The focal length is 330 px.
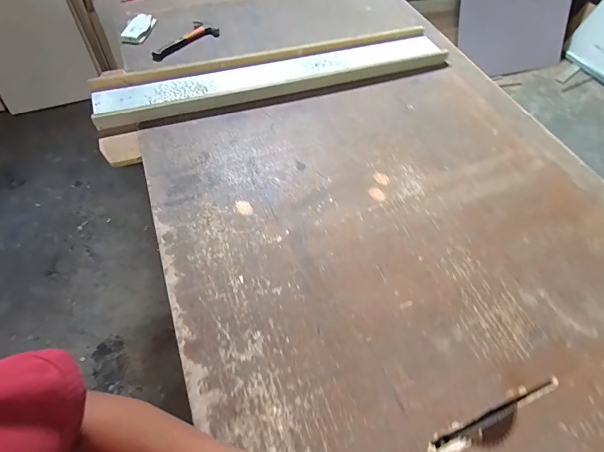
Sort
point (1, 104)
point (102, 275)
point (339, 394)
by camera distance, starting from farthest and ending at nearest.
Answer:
point (1, 104) > point (102, 275) > point (339, 394)

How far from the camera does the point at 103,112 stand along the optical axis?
903 mm

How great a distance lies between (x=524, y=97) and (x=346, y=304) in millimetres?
2428

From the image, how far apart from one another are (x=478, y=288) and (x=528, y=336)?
0.133 metres

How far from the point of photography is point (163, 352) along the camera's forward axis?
4.438 feet

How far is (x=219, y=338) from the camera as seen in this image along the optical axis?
2.125 feet

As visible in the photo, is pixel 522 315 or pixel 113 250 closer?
pixel 522 315

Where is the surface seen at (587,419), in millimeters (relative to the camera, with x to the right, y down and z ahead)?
(539, 366, 615)

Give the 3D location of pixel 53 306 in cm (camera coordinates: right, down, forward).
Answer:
(-106.4, 34.4, 139.0)

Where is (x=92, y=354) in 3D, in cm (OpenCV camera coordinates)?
(-85.2, 52.3, 132.6)

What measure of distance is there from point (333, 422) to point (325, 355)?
114 millimetres

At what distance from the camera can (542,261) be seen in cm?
78.7

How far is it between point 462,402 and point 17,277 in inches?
68.61

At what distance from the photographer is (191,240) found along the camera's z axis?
0.758 metres

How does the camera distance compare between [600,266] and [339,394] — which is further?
[600,266]

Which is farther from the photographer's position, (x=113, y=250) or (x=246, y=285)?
(x=113, y=250)

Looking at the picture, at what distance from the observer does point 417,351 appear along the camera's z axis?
2.164ft

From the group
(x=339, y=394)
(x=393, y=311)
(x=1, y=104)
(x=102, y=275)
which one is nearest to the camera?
(x=339, y=394)

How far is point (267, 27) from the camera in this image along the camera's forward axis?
123.1 cm

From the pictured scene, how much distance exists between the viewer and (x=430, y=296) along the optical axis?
2.390ft

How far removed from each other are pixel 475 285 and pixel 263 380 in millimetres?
514

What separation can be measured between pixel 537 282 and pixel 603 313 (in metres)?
0.144

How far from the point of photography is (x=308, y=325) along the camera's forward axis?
0.677m
